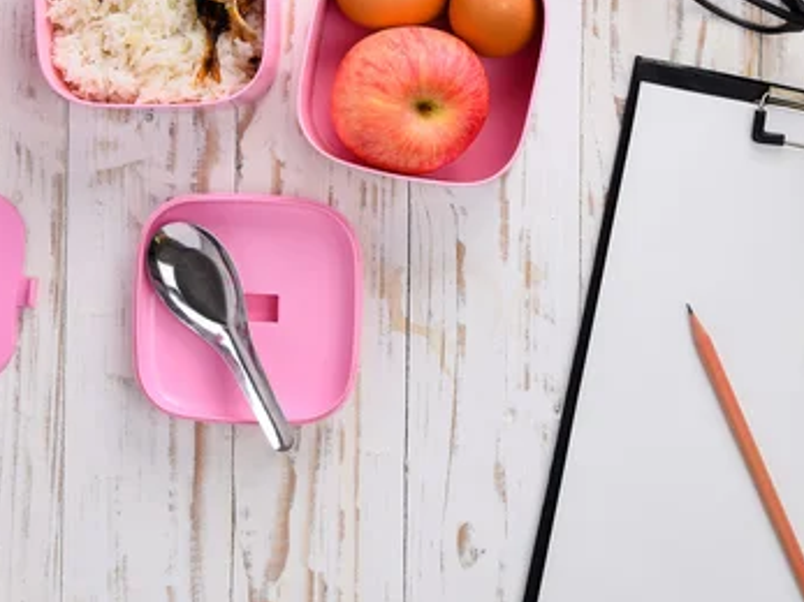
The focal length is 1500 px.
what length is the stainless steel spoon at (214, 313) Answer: Approximately 12.7 cm.
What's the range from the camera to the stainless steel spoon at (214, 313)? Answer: Approximately 74.6 cm.
